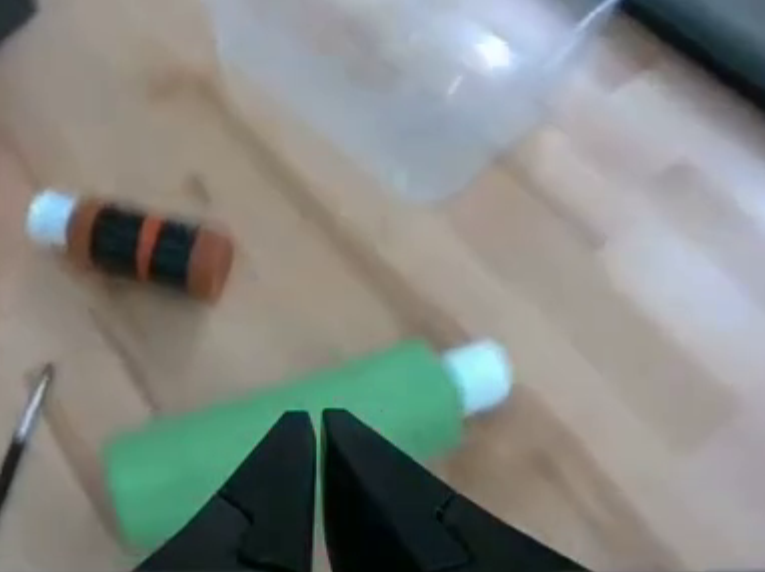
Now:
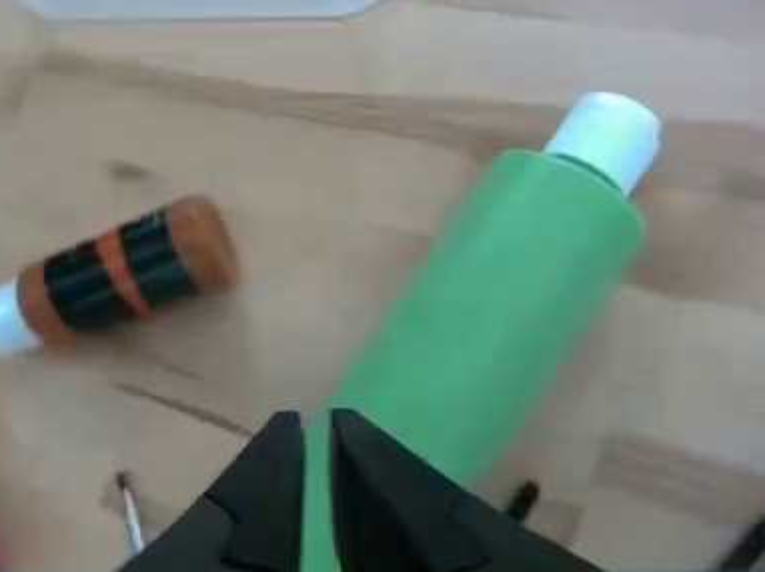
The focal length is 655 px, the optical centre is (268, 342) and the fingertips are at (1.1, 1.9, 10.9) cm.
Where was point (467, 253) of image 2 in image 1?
[356, 381]
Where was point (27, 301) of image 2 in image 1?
[75, 219]
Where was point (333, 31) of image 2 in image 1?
[382, 194]
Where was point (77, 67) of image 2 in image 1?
[215, 103]
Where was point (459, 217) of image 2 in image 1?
[366, 357]
